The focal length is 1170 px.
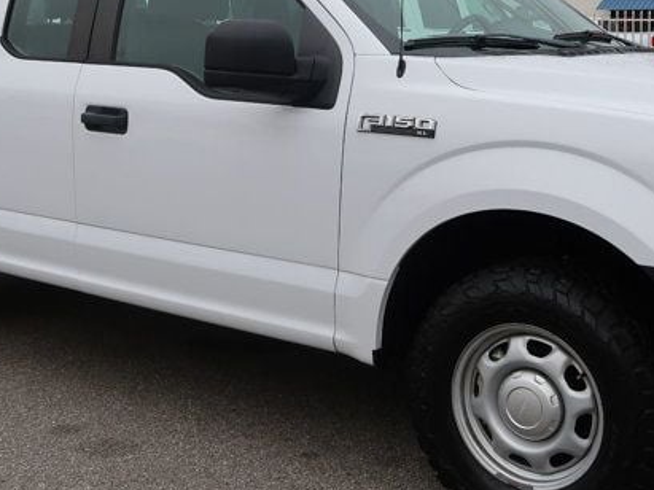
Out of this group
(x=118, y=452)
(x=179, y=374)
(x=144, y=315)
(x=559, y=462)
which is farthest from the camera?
(x=144, y=315)

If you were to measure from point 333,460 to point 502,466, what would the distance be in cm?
78

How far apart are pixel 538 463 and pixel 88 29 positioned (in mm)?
2391

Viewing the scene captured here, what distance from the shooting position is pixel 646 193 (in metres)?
3.12

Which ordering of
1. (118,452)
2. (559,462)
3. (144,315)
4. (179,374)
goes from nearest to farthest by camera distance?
(559,462)
(118,452)
(179,374)
(144,315)

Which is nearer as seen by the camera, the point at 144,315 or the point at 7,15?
the point at 7,15

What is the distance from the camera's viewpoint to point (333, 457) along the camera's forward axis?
13.7ft

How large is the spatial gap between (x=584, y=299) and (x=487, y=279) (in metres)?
0.31

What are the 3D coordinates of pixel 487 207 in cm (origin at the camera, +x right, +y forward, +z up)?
(46, 337, 11)

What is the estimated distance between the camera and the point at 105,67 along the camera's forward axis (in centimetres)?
442

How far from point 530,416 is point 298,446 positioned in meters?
1.11

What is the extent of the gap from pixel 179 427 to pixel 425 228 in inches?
58.2

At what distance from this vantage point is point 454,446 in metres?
3.59

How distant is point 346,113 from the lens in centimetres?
367

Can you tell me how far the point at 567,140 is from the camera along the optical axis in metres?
3.24

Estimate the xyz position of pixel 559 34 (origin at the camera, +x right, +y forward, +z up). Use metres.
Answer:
(0.86, 4.26, 0.78)

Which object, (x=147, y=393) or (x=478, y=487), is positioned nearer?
(x=478, y=487)

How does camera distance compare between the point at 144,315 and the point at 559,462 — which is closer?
the point at 559,462

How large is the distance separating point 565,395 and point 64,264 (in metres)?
2.15

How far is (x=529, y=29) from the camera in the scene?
419 centimetres

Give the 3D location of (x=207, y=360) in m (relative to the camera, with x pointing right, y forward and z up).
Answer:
(-0.54, 5.29, -0.51)

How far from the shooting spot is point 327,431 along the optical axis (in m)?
4.42

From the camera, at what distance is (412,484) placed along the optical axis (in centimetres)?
394
